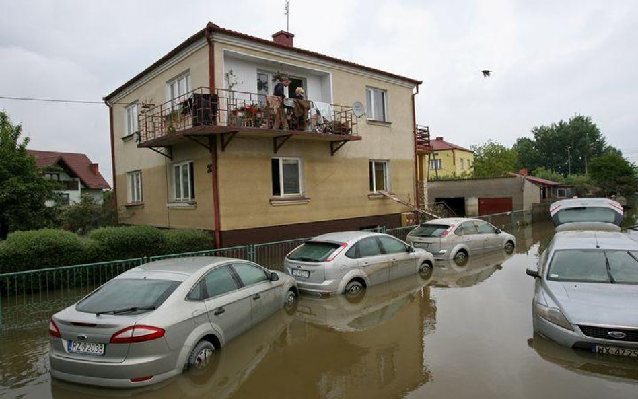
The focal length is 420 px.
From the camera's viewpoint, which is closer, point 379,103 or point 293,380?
point 293,380

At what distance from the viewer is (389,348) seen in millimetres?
6027

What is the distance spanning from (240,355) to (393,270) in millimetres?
4975

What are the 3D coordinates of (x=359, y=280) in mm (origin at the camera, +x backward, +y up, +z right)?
(-9078, -1764, 890)

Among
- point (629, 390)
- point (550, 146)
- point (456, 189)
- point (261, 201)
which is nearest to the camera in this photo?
point (629, 390)

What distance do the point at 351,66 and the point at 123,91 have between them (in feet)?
32.1

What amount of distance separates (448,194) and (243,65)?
1876cm

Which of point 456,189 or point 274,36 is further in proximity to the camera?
point 456,189

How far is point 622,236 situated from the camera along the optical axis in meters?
7.75

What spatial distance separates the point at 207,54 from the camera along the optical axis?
479 inches

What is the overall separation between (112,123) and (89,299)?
15.7 metres

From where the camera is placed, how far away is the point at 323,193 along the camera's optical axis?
14.7 m

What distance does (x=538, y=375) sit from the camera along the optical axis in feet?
16.5

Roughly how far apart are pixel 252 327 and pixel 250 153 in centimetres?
702

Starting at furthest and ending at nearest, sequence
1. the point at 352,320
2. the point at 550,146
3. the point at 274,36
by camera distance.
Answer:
the point at 550,146 > the point at 274,36 > the point at 352,320

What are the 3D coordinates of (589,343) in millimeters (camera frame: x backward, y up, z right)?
(-5215, -1808, 3391)

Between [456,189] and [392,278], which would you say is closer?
[392,278]

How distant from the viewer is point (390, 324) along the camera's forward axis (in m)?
7.12

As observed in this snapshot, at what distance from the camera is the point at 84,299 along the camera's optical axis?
17.6 ft

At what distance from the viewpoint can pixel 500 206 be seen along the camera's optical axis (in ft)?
83.9

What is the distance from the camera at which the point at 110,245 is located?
10.2 meters

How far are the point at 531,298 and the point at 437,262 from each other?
395cm

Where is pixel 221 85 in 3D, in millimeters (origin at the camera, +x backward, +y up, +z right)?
(-12219, 3364, -2860)
